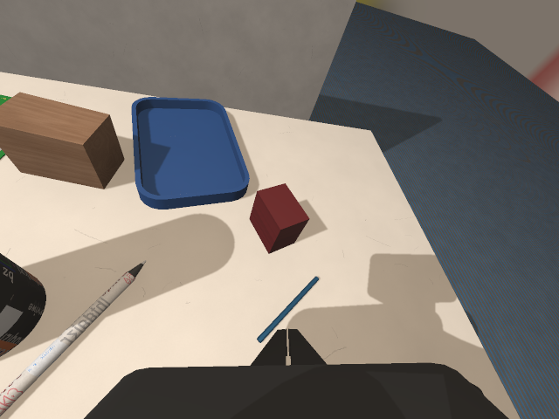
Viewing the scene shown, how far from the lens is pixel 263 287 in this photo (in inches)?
7.56

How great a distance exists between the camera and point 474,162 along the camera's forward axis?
168.1cm

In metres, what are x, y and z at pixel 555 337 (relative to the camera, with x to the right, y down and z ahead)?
(1.112, 0.517, 0.990)

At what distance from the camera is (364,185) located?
0.969 feet

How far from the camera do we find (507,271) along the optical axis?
3.740 feet

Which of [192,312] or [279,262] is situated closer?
[192,312]

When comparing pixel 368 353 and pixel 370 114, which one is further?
pixel 370 114

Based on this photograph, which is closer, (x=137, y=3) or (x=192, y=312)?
(x=192, y=312)

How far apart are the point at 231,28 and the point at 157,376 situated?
566 millimetres

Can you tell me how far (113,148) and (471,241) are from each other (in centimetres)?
148.1

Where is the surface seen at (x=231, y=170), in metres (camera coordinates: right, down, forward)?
(-0.049, -0.040, 0.251)

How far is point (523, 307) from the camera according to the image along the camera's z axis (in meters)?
1.039

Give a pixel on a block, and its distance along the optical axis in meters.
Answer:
[277, 217], 0.184 meters

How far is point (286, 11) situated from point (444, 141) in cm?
173.9

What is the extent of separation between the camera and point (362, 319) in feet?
0.647

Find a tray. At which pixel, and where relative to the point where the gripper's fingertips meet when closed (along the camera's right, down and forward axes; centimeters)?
[185,154], offset (-10.0, -12.5, 11.2)

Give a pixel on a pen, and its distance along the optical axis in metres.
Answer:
(65,340), 0.138 metres

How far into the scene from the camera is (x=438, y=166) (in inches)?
60.36

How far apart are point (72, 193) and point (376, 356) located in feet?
0.884

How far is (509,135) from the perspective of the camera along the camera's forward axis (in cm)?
212.8
